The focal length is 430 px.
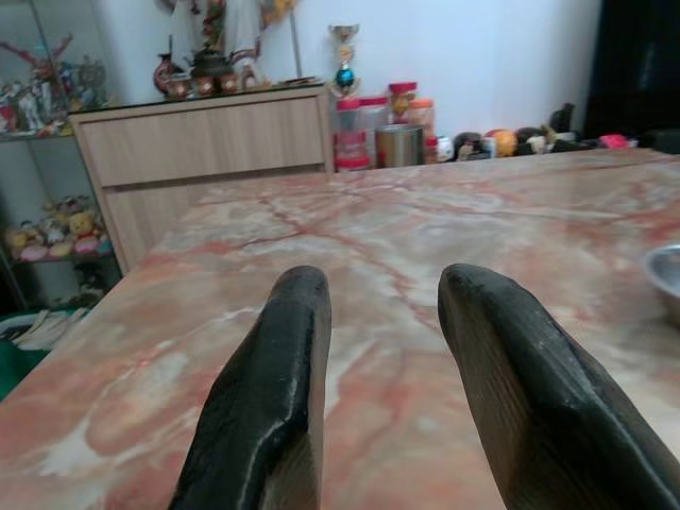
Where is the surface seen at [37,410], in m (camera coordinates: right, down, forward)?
(-0.209, 0.111, 0.296)

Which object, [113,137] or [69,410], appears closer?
[69,410]

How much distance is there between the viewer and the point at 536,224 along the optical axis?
52.3 cm

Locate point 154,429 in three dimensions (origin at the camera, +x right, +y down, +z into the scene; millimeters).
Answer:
(-117, 113, 269)

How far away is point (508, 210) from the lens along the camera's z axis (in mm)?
576

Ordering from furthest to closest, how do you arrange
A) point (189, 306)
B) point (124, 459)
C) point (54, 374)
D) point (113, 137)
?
point (113, 137) → point (189, 306) → point (54, 374) → point (124, 459)

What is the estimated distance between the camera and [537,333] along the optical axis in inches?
2.64

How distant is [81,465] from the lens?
248 millimetres

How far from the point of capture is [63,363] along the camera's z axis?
34.4 centimetres

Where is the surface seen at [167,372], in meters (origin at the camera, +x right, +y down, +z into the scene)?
(-0.129, 0.092, 0.321)

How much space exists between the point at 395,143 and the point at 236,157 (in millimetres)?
473

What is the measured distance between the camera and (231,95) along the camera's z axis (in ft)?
3.153

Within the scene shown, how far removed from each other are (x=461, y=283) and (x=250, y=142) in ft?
3.143

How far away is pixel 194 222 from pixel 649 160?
2.804 feet

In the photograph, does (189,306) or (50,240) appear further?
(50,240)

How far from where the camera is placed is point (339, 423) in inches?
10.16

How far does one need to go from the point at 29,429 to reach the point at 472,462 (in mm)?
279

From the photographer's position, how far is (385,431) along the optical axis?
0.817 ft

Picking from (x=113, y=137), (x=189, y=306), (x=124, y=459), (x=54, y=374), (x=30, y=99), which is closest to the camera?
(x=124, y=459)

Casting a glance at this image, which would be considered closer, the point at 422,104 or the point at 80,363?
the point at 80,363

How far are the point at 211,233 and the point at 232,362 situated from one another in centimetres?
57.2

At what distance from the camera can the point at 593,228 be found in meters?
0.497

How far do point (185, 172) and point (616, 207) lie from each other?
0.869 meters
